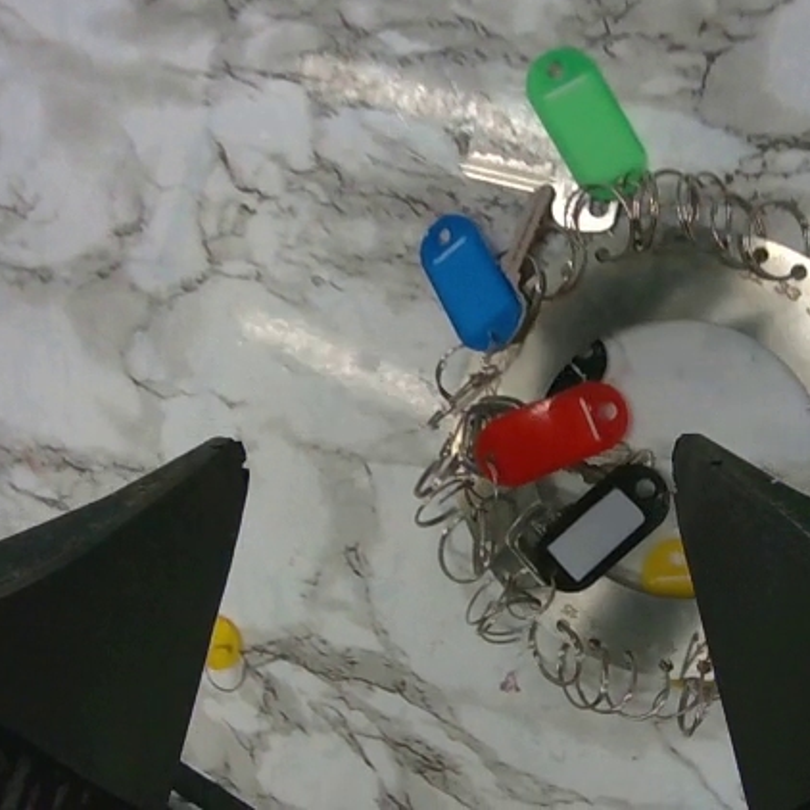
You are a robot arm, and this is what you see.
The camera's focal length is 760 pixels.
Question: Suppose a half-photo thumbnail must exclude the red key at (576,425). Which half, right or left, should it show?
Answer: left

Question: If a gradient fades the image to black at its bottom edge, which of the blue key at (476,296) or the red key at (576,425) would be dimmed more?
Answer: the red key

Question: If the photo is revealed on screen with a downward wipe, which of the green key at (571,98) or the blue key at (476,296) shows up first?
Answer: the green key

